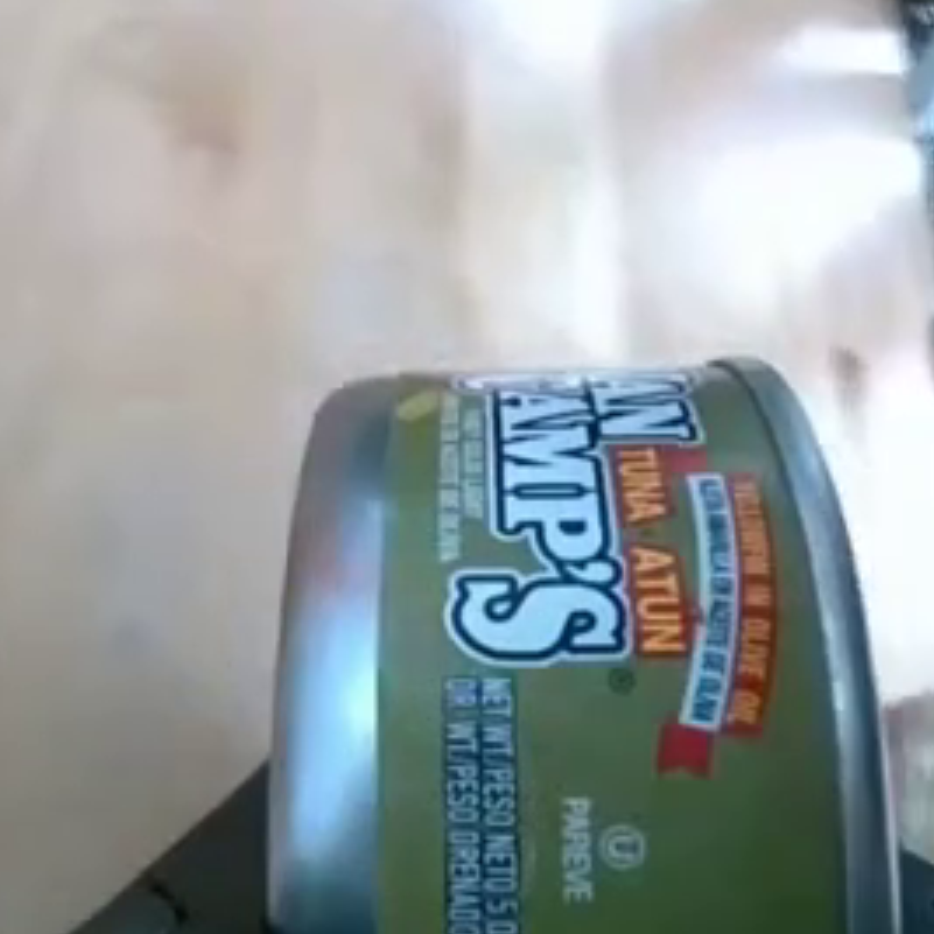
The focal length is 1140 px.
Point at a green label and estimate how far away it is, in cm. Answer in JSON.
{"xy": [571, 715], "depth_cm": 6.0}
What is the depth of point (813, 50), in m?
0.358
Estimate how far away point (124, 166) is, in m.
0.157
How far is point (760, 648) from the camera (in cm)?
6.2
